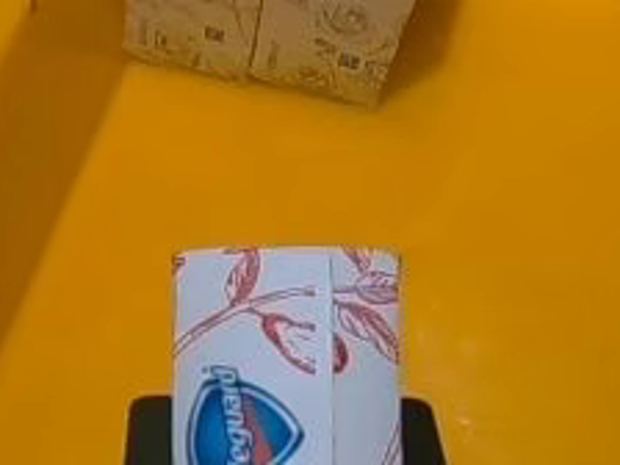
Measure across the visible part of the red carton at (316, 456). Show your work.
True size ≈ 3.2 cm
Edges: (172, 461), (399, 454)
Size in the image = sqrt((399 - 172)^2 + (461 - 454)^2) = 227 px
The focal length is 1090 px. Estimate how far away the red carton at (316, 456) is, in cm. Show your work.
Distance from the camera = focal length * true size / size in the image = 1090 * 3.2 / 227 = 15.4 cm
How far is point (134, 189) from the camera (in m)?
0.287
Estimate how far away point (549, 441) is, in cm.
25.0
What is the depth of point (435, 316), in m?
0.268
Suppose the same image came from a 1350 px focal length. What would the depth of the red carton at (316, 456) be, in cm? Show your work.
Distance from the camera = focal length * true size / size in the image = 1350 * 3.2 / 227 = 19.0 cm
